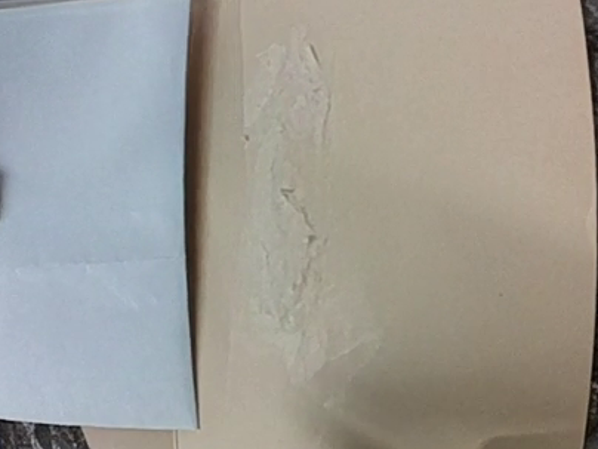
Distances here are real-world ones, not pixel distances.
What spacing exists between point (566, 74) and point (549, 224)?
3.0cm

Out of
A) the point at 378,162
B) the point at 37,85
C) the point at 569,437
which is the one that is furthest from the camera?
the point at 37,85

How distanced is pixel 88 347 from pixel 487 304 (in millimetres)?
109

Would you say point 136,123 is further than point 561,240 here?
Yes

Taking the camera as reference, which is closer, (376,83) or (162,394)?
(376,83)

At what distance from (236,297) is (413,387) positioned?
1.98 inches

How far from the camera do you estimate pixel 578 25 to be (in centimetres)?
8.6

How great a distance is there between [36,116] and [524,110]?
0.130 m

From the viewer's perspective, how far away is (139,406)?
136 mm

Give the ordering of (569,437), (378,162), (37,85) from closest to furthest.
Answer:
(569,437) < (378,162) < (37,85)

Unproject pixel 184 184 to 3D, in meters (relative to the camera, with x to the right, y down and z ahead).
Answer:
(-0.032, -0.011, 0.138)

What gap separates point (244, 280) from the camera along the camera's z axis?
0.126 meters

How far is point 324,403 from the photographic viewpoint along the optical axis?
0.364ft

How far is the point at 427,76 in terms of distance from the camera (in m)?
0.103

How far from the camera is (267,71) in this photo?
0.127m

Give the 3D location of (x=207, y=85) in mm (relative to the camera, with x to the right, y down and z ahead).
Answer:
(-26, -39, 139)

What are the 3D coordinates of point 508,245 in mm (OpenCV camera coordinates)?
(40, 4, 91)

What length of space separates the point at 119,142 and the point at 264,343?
6.8 centimetres

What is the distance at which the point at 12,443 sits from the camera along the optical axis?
0.210 metres

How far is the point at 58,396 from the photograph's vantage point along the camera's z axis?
13.7 centimetres

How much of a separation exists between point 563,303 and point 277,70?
0.284 feet

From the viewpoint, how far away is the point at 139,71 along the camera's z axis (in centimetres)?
13.8

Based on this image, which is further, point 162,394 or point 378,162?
point 162,394
